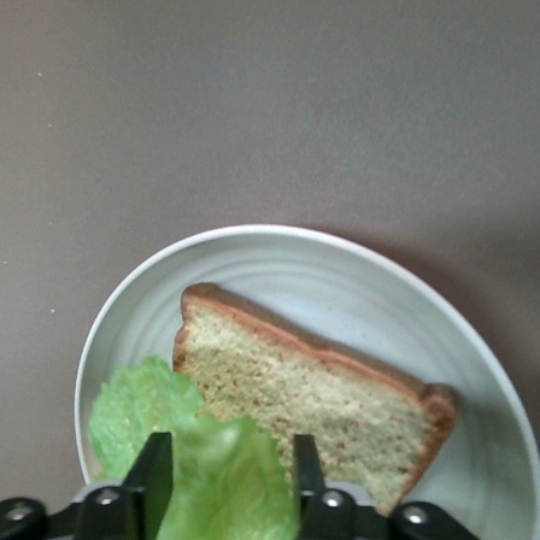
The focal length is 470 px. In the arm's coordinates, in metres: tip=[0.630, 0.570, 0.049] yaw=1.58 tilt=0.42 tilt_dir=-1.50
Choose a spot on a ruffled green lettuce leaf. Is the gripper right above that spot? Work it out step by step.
Ruffled green lettuce leaf: at (219, 483)
Going straight down, the gripper lands at: (233, 461)
Error right in the image ≈ 0.002 m
Error up in the image ≈ -0.001 m
Image right, in the arm's axes = (cos(yaw), sin(yaw)) = (cos(1.58), sin(1.58)) = (-0.009, 1.000)
Image up, in the arm's axes = (-sin(yaw), cos(yaw)) = (-1.000, -0.009)
Move = error right · image right + error up · image up = 0.002 · (-0.009, 1.000) + (-0.001) · (-1.000, -0.009) = (0.001, 0.002) m
Goal = tip + move = (0.630, 0.570) + (0.001, 0.002) = (0.631, 0.572) m
Length of the move = √(0.001² + 0.002²) = 0.002 m
Lined up (within 0.02 m)? 0.002 < 0.02, so yes
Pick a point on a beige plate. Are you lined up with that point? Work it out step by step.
Beige plate: at (479, 350)
Going straight down, the gripper lands at: (233, 461)
Error right in the image ≈ 0.077 m
Error up in the image ≈ 0.041 m
Image right, in the arm's axes = (cos(yaw), sin(yaw)) = (cos(1.58), sin(1.58)) = (-0.009, 1.000)
Image up, in the arm's axes = (-sin(yaw), cos(yaw)) = (-1.000, -0.009)
Move = error right · image right + error up · image up = 0.077 · (-0.009, 1.000) + 0.041 · (-1.000, -0.009) = (-0.042, 0.077) m
Goal = tip + move = (0.630, 0.570) + (-0.042, 0.077) = (0.588, 0.647) m
Length of the move = √((-0.042)² + 0.077²) = 0.088 m
Lined up (within 0.02 m)? 0.088 ≥ 0.02, so no
